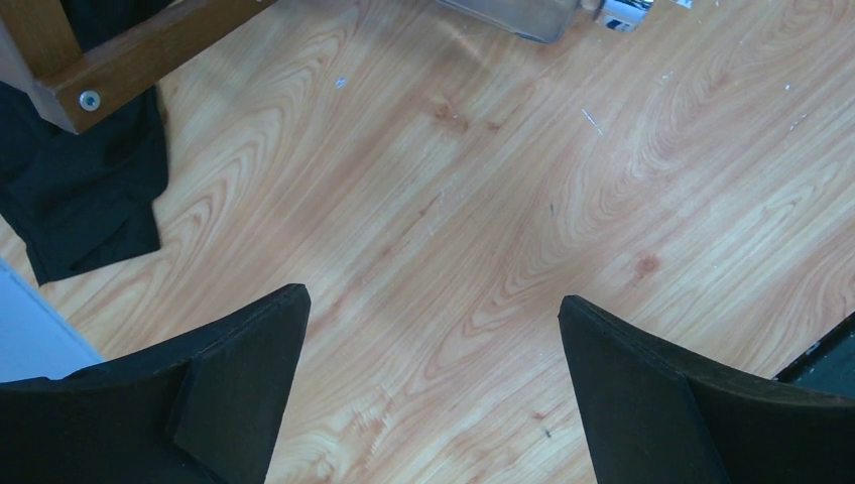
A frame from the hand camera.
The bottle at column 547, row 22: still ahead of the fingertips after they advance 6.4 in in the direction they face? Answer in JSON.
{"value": true}
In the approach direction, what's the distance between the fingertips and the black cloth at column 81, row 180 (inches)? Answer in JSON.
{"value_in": 5.2}
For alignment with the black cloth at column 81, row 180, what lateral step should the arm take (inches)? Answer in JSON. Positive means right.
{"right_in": -9.4}
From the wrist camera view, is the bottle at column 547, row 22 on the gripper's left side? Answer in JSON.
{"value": false}
